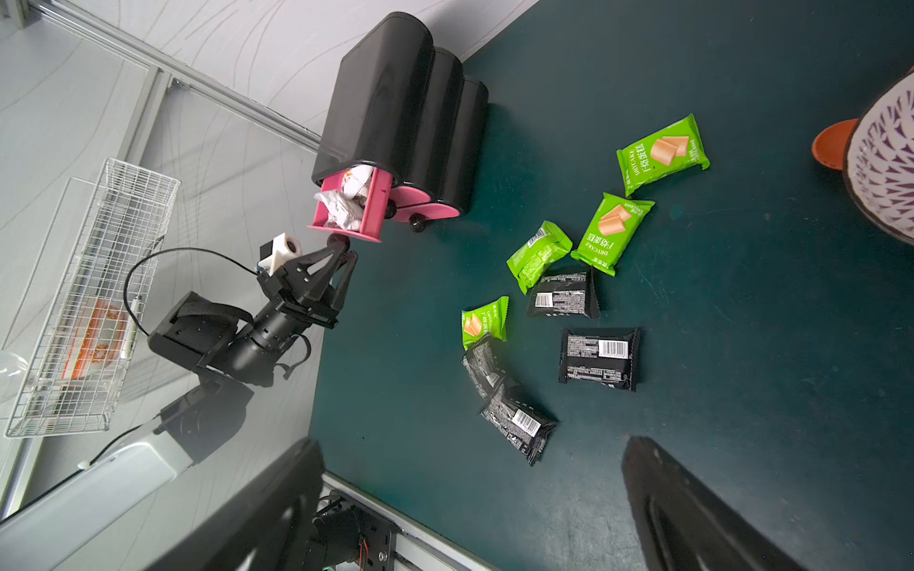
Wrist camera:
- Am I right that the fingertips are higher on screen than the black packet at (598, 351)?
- No
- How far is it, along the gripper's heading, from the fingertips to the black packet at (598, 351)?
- Approximately 19.1 cm
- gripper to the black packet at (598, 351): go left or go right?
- Right
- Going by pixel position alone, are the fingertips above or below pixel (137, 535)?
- Above
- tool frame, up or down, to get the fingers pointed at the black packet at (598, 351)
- Down
